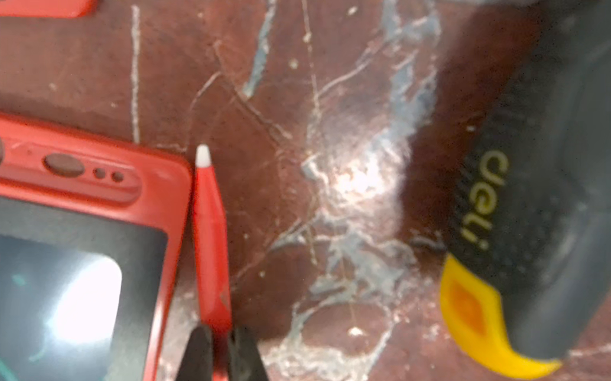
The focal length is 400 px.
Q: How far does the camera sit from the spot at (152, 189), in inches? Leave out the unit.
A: 3.2
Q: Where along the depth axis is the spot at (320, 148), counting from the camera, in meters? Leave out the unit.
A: 0.089
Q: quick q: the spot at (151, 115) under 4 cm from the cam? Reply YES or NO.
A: NO.
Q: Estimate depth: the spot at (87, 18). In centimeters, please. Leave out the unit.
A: 6.9
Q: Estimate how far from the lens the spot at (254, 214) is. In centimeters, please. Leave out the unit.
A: 9.3
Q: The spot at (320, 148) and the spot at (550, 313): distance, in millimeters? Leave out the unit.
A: 46
